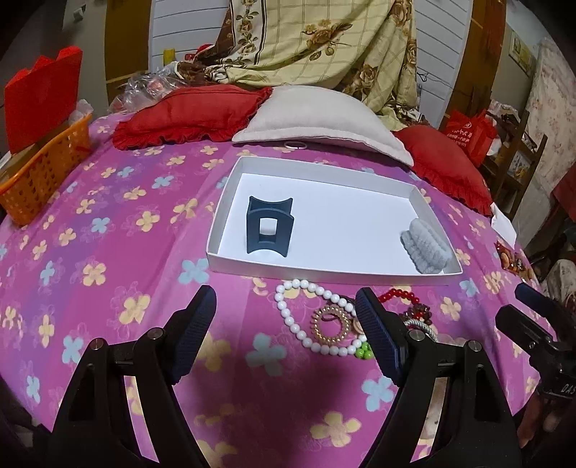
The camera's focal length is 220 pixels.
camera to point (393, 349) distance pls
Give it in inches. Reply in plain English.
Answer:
The z-distance from the camera to point (393, 349) is 3 in.
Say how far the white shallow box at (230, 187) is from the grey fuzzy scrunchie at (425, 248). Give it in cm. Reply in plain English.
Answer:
The segment joining the white shallow box at (230, 187) and the grey fuzzy scrunchie at (425, 248) has a length of 29 cm.
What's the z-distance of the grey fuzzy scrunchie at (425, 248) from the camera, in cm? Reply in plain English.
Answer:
From the viewpoint of this photo, the grey fuzzy scrunchie at (425, 248) is 26 cm away.
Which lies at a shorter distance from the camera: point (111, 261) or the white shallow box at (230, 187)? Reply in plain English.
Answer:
When point (111, 261) and the white shallow box at (230, 187) are compared by distance to the camera, the closer is point (111, 261).
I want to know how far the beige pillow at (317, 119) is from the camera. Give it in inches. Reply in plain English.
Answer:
Relative to the camera, the beige pillow at (317, 119) sits at a depth of 17 in.
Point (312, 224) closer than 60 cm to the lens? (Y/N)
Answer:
Y
